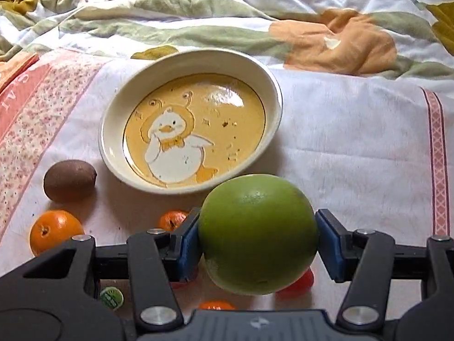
Estimate how far the plate at column 274, row 91 lies from the green apple at column 259, row 241 in the physical scene.
(A) 0.041 meters
(B) 0.139 meters
(C) 0.076 meters
(D) 0.255 meters
Answer: (D) 0.255 meters
Planning a pinch grasp: is the green apple at column 259, row 241 narrower than the 0.1 meters finger gap?
(A) Yes
(B) No
Answer: (A) Yes
the depth at the plate at column 274, row 91?
(A) 0.352 meters
(B) 0.698 meters
(C) 0.178 meters
(D) 0.090 meters
Answer: (A) 0.352 meters
